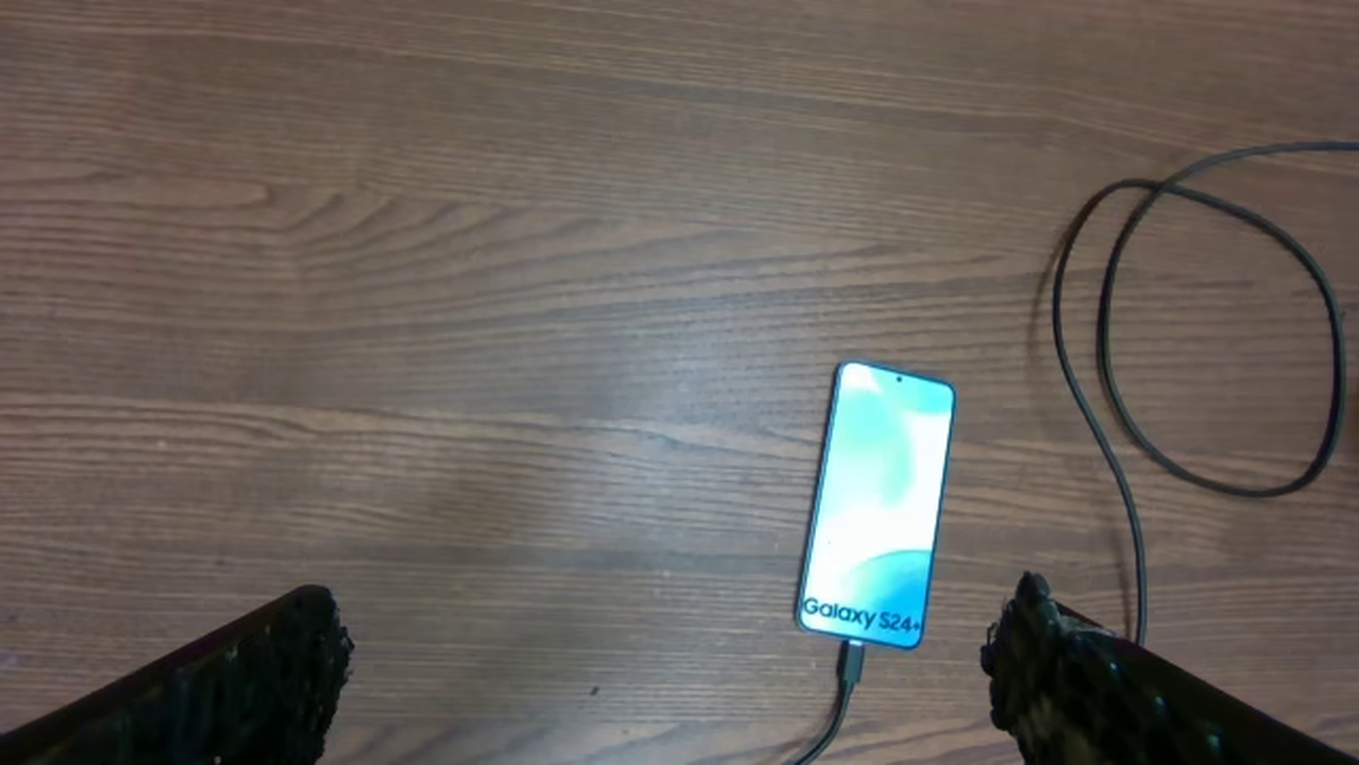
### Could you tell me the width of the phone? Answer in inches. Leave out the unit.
2.9

